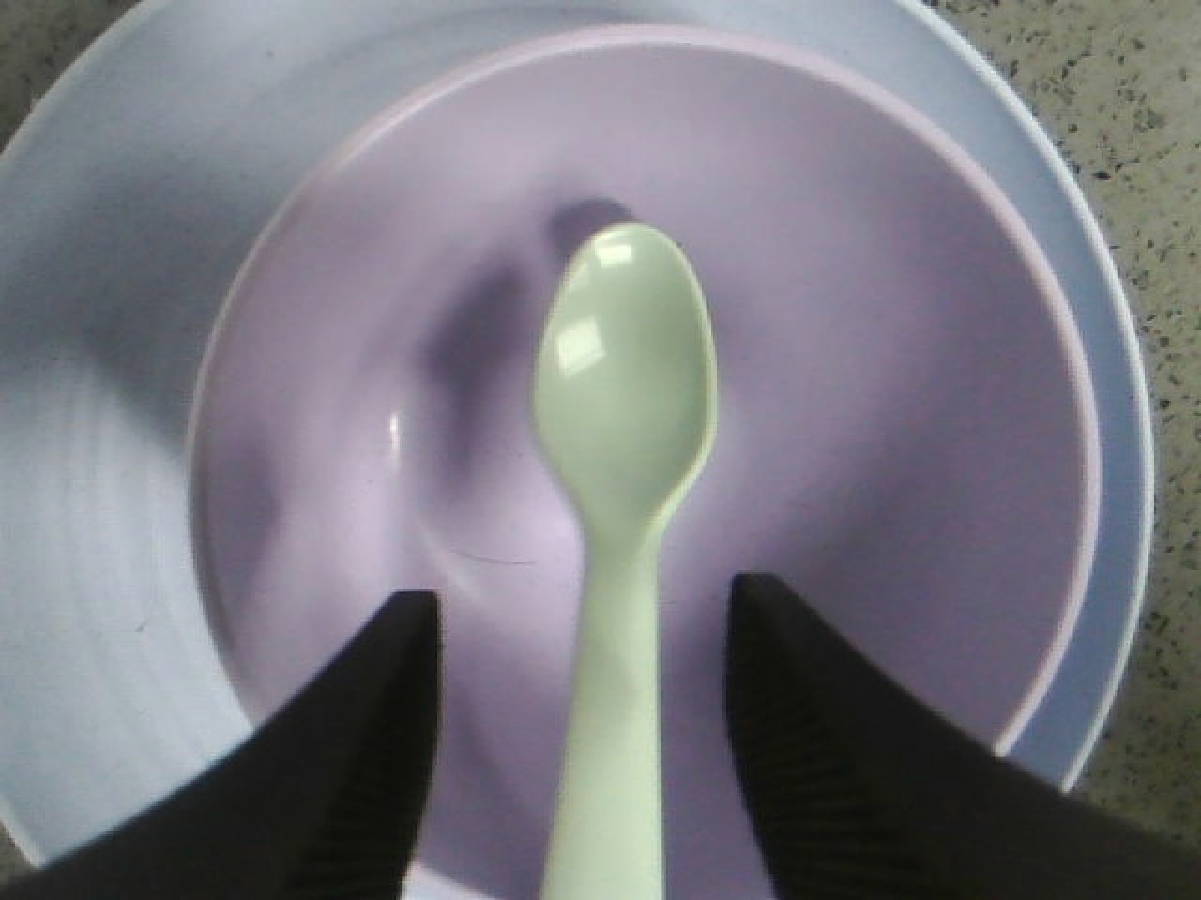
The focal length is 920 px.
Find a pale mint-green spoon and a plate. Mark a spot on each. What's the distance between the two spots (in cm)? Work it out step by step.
Pale mint-green spoon: pixel (627, 360), depth: about 16.6 cm
Plate: pixel (903, 464), depth: about 16.5 cm
Difference across the image: about 5.2 cm
Depth difference = 16.6 - 16.5 = 0.1 cm
Straight-line distance = sqrt(difference across the image^2 + depth difference^2) = sqrt(5.2^2 + 0.1^2) = 5.2 cm
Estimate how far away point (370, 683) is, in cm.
9.6
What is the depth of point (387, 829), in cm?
10.4
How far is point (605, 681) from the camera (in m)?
0.140
